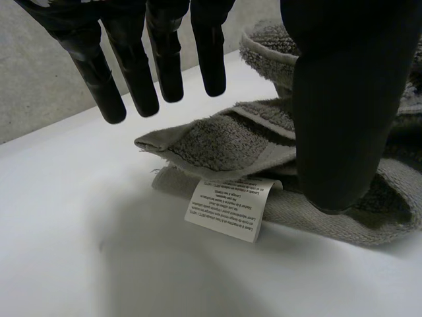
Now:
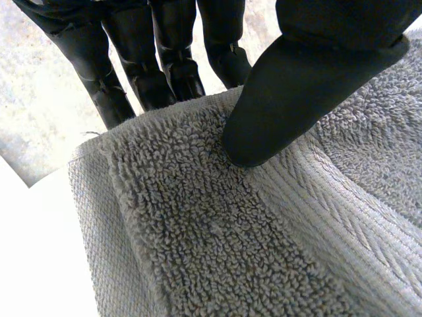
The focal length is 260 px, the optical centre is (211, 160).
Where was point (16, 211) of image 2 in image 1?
out of view
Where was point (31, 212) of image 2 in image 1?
out of view
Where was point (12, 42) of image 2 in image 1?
out of view
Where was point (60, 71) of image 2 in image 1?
out of view
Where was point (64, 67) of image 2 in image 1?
out of view
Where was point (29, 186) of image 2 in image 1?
out of view
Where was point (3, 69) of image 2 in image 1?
out of view
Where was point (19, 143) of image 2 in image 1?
out of view
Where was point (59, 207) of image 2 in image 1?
out of view
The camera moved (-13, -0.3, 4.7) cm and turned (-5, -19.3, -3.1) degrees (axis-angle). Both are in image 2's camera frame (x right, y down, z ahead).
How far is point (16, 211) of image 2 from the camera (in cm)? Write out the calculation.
In image 1: out of view, so can't triangulate
Estimated depth ≈ 44.4 cm
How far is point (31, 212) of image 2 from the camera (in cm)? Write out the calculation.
In image 1: out of view, so can't triangulate
Estimated depth ≈ 40.2 cm
